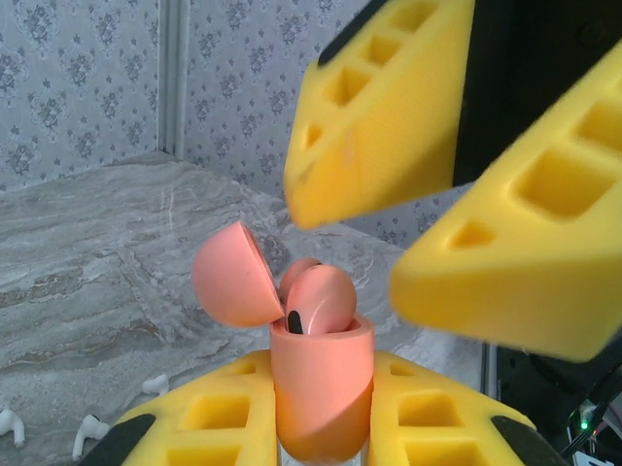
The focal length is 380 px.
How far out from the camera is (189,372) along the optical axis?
1.230 ft

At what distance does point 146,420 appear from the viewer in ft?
0.200

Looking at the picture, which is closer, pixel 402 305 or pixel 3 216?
pixel 402 305

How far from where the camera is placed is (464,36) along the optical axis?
0.087 meters

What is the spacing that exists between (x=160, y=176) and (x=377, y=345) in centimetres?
51.3

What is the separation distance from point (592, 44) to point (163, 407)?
0.119m

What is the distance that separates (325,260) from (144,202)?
31.4cm

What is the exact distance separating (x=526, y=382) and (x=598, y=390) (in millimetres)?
67

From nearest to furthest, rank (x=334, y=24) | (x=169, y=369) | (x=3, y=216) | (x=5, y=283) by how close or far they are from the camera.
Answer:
1. (x=169, y=369)
2. (x=5, y=283)
3. (x=3, y=216)
4. (x=334, y=24)

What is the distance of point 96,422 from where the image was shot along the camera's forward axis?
0.995 feet

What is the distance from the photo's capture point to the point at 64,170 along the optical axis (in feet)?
2.191

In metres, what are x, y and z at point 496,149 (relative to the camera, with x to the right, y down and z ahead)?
(0.060, -0.028, 0.125)

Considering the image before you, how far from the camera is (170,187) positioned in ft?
2.268

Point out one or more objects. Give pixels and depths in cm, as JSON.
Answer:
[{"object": "orange-pink charging case", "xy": [320, 388], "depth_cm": 6.9}]

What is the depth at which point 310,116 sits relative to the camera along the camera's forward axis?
0.087m

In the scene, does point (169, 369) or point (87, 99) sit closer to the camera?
point (169, 369)

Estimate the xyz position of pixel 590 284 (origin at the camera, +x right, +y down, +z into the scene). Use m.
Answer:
(0.038, 0.007, 0.052)

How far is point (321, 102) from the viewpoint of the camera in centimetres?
8.7
